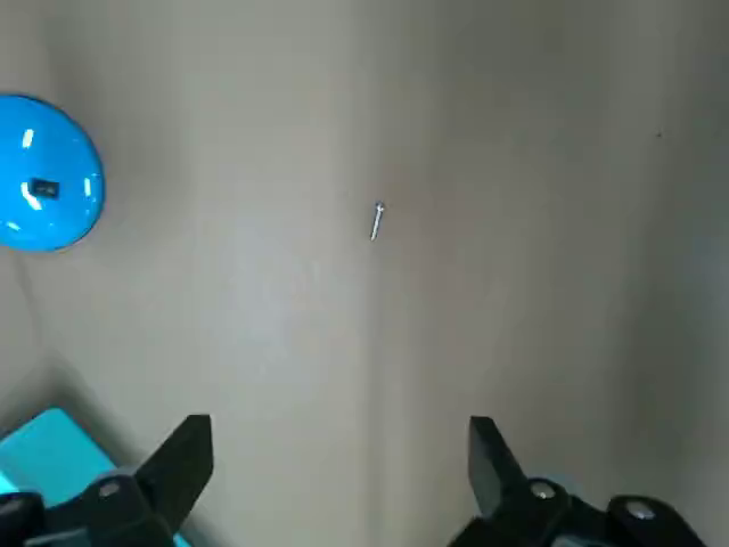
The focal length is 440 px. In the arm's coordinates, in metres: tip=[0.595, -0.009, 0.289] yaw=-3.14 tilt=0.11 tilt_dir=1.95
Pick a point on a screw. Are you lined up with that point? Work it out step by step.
Screw: at (377, 221)
Going straight down, the gripper lands at: (351, 265)
Offset right in the picture ~ 0.025 m
Offset up in the picture ~ 0.044 m
Picture right, in the arm's axes = (cos(yaw), sin(yaw)) = (cos(-3.14), sin(-3.14)) = (-1.000, -0.002)
Picture up, in the arm's axes = (-sin(yaw), cos(yaw)) = (0.002, -1.000)
Move = offset right * picture right + offset up * picture up = 0.025 * (-1.000, -0.002) + 0.044 * (0.002, -1.000) = (-0.025, -0.044) m
Target = tip + move = (0.595, -0.009) + (-0.025, -0.044) = (0.570, -0.053) m
Length of the move = sqrt((-0.025)**2 + (-0.044)**2) = 0.051 m
Lined up (within 0.02 m)? 0.051 >= 0.02, so no
